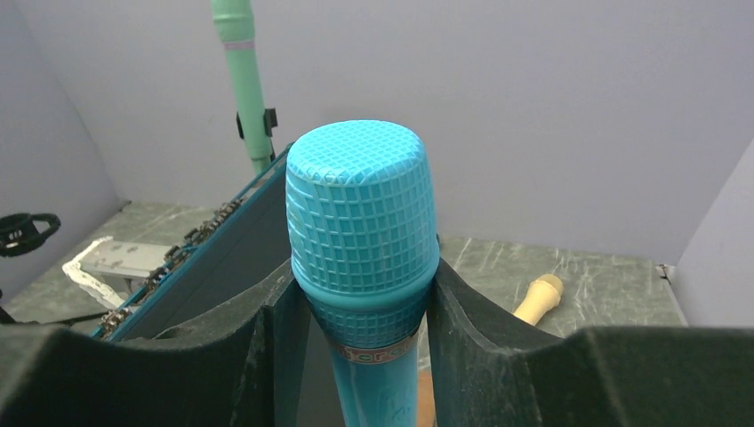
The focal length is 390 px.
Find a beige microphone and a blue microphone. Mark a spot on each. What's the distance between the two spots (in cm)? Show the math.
Beige microphone: pixel (545, 288), depth ~ 59.6 cm
Blue microphone: pixel (359, 193), depth ~ 8.8 cm
Offset across the image ~ 28.4 cm
Depth offset = 59.6 - 8.8 = 50.8 cm
Straight-line distance = sqrt(offset across the image**2 + depth offset**2) = sqrt(28.4**2 + 50.8**2) = 58.2 cm
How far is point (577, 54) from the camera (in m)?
0.527
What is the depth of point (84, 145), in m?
0.823
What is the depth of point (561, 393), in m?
0.041
